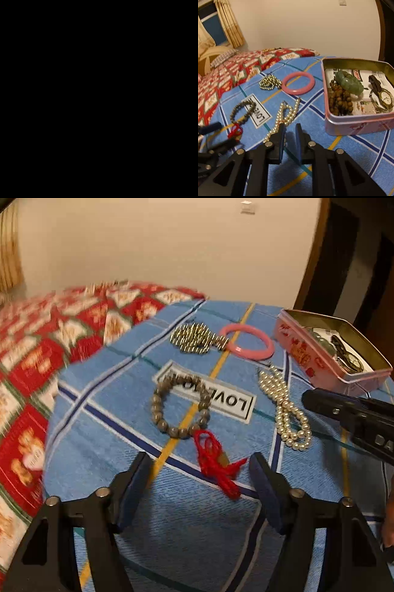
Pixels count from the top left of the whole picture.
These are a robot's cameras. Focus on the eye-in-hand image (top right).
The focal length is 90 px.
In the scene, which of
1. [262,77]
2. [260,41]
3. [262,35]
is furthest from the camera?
[260,41]

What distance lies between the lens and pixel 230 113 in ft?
0.569

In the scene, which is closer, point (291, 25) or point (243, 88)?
point (243, 88)

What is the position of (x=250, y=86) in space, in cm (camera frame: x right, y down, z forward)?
(-12.3, -3.2, 23.2)

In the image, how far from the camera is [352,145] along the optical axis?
10.0 cm

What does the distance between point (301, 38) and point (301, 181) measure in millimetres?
1589

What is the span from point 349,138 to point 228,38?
2.316 m

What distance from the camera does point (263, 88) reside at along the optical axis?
225 mm

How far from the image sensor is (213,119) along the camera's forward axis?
166 millimetres

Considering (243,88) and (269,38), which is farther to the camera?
(269,38)

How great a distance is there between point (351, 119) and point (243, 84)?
285mm

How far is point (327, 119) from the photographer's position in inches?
4.05

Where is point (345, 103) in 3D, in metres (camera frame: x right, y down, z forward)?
(0.076, 0.007, 0.128)

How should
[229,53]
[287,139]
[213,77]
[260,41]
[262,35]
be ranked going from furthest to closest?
[260,41], [262,35], [229,53], [213,77], [287,139]

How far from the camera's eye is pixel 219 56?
46.10 inches

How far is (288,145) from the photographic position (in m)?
0.119

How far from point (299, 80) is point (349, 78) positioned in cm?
12.0

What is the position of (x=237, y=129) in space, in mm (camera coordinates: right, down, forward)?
(-114, 60, 148)

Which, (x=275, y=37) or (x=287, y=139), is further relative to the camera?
(x=275, y=37)

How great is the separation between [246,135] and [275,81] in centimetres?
14.3

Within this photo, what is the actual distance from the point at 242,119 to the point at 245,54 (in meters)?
1.054

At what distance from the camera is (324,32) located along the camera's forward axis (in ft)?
3.218

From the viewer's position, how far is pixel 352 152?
0.304 ft
